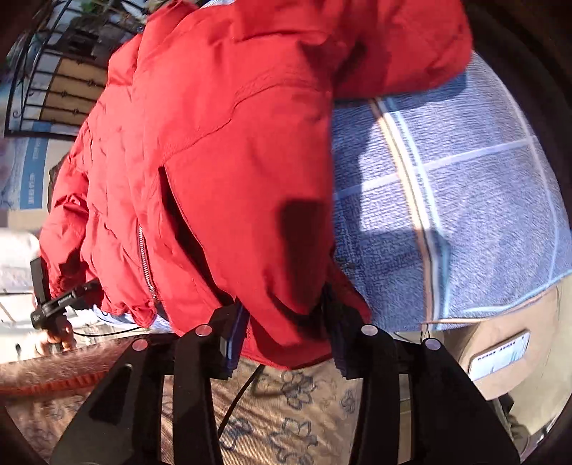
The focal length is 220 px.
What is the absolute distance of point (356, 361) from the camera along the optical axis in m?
0.070

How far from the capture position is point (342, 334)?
0.080m

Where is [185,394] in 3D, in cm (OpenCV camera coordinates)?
(-3.0, 4.8, 4.9)

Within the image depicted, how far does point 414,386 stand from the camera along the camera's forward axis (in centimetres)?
5.5

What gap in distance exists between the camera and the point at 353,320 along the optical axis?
8.6 centimetres

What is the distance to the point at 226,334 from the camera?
80mm

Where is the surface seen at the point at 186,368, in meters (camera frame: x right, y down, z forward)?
(-0.033, 0.045, 0.059)

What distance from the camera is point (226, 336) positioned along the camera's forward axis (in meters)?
0.079

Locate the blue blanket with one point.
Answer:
[465, 215]

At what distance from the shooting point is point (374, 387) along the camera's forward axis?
0.051 m

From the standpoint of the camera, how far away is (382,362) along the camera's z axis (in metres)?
0.060
